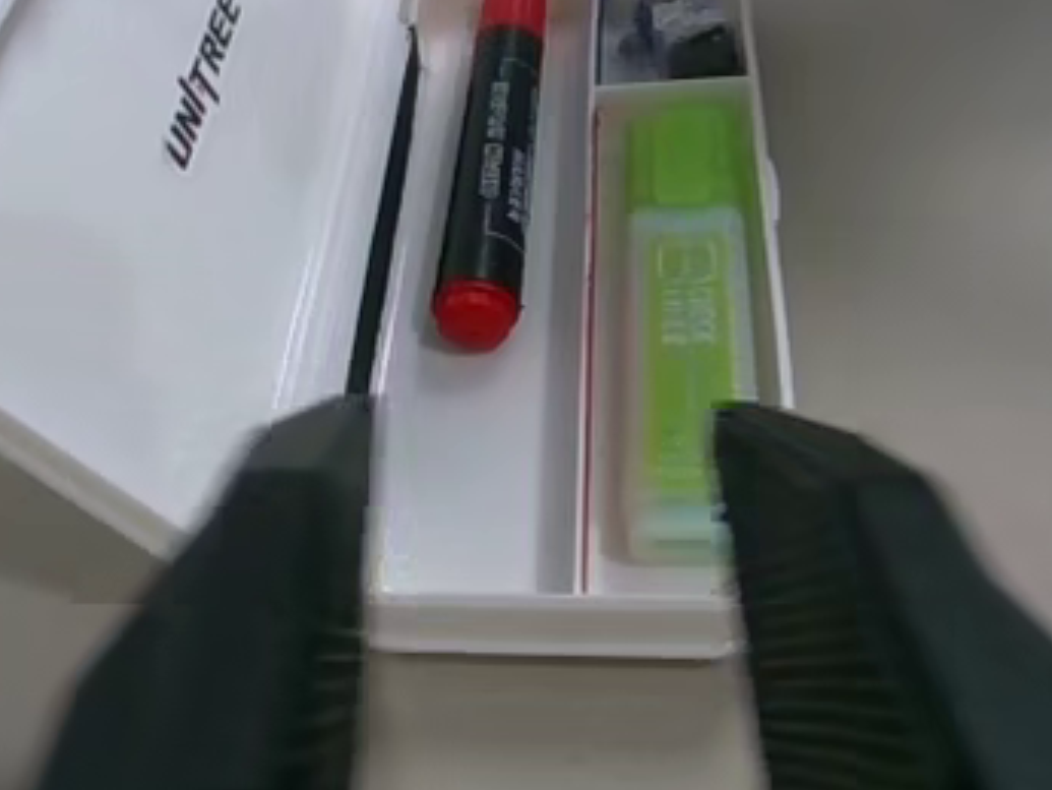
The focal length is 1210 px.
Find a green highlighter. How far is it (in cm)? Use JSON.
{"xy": [693, 358], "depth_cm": 22.7}
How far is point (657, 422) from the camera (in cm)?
22.2
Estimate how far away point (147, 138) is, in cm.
21.1
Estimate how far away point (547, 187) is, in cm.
27.6
